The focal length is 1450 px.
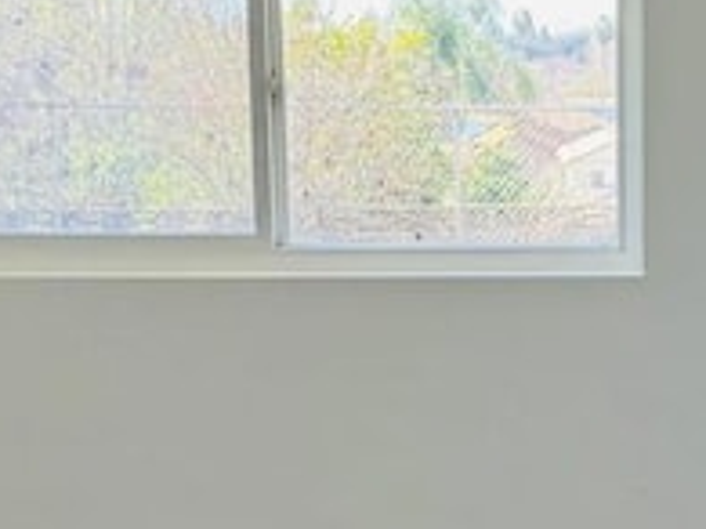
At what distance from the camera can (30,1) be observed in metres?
3.61

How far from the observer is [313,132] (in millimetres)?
3517

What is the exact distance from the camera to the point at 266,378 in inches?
138

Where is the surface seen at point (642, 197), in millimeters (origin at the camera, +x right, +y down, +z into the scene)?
(670, -156, 3332)

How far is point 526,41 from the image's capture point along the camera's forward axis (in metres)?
3.44

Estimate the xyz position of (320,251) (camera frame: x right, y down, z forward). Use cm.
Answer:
(-7, -3, 353)

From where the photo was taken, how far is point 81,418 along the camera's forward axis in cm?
357

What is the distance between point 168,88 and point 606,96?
1.03 meters

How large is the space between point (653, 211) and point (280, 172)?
2.91 ft

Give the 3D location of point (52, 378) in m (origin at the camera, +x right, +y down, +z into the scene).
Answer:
(-0.70, 0.28, 3.57)

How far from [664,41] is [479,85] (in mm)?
450

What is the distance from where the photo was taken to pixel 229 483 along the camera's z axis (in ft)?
11.6

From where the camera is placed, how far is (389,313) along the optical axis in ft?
11.3

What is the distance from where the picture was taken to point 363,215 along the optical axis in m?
3.53

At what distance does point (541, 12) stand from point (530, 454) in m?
1.04

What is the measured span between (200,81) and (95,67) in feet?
0.82

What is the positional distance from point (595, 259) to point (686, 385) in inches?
14.6

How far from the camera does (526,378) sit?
11.2 feet
